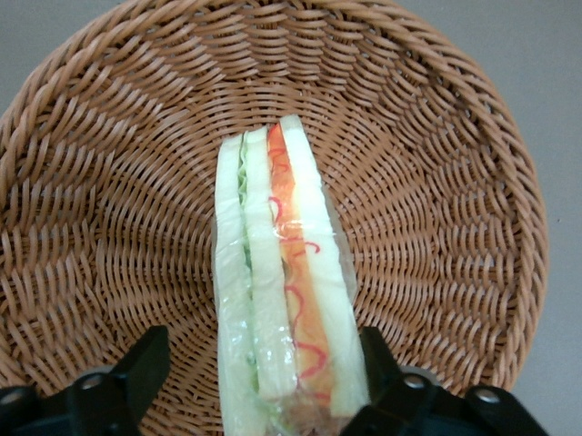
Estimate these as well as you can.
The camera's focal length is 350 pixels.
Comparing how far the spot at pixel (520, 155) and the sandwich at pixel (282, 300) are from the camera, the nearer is the sandwich at pixel (282, 300).
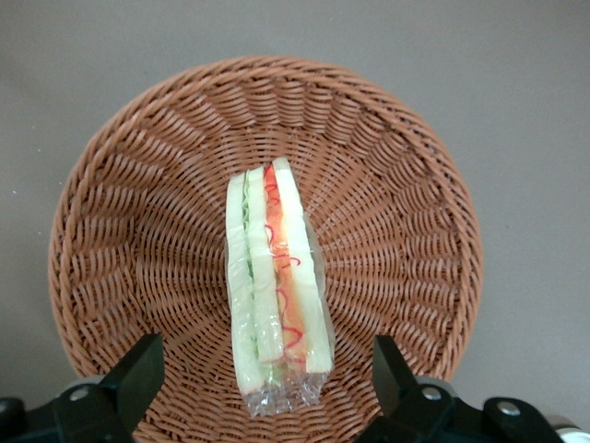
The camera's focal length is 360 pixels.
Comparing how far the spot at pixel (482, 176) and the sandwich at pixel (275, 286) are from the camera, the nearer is the sandwich at pixel (275, 286).
